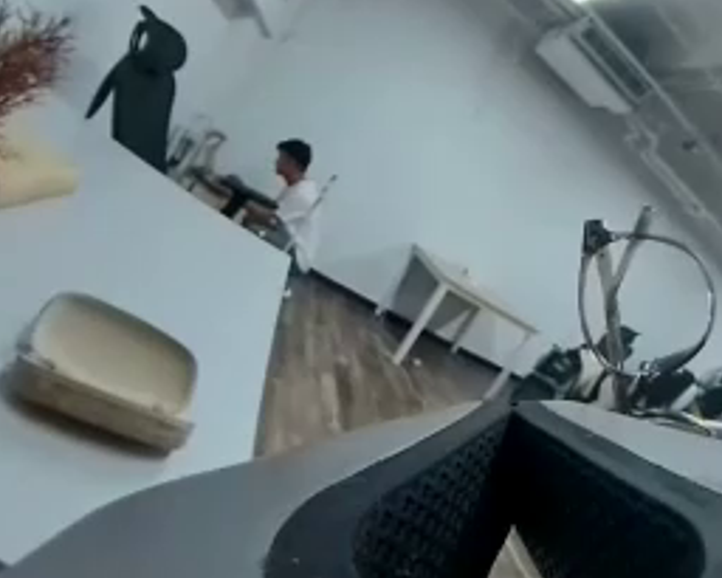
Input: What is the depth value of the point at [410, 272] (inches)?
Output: 159.7
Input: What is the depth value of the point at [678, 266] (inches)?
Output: 167.8
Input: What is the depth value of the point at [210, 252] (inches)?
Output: 36.0
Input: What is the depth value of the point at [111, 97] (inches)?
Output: 59.6
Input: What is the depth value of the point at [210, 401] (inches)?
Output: 20.8
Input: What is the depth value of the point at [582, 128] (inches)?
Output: 146.7
